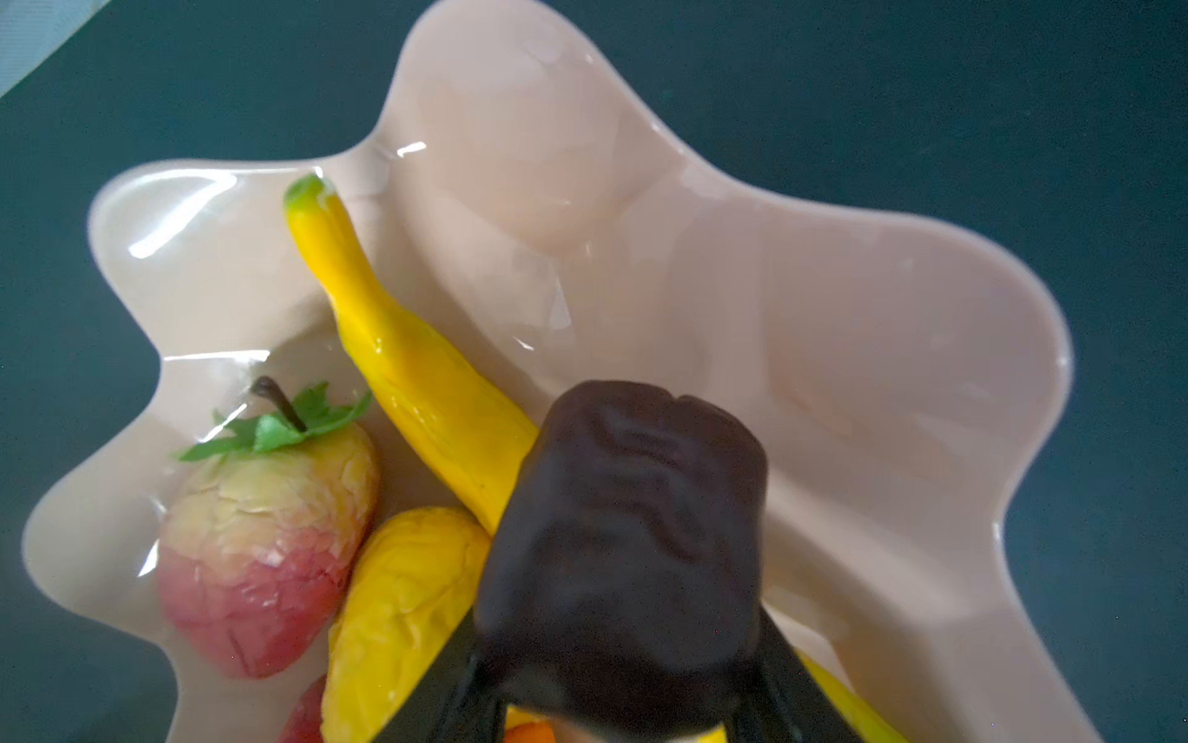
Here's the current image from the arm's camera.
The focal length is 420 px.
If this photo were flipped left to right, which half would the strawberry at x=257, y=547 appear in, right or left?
right

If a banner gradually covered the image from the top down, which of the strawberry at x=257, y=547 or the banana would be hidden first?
the banana

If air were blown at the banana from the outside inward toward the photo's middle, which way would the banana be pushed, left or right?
right

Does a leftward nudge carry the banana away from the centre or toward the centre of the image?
away from the centre

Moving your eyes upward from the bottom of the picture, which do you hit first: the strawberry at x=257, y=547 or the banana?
the strawberry

